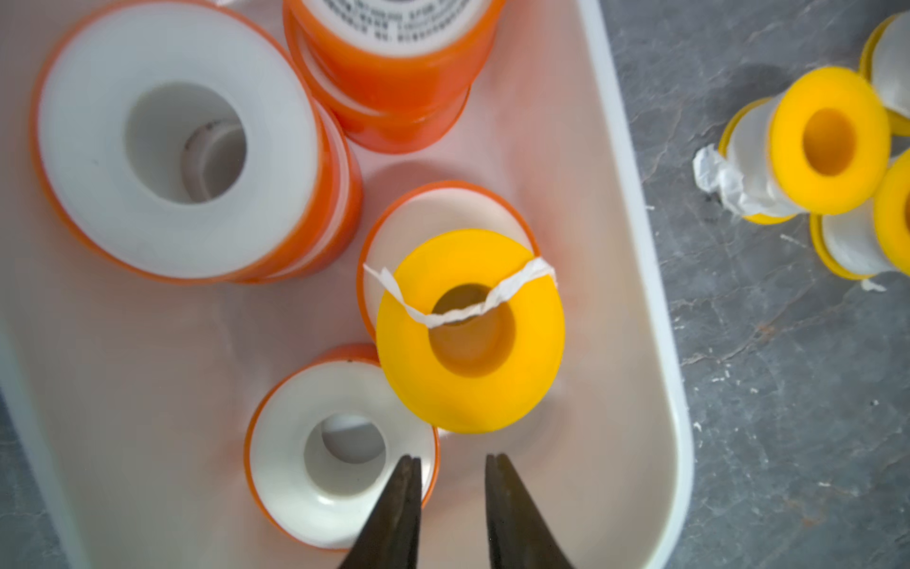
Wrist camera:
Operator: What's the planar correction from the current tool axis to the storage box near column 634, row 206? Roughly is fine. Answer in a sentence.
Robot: Move the gripper 0.05 m to the right and 0.07 m up.
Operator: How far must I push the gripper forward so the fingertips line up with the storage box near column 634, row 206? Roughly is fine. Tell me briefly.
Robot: 0.02 m along the approach axis.
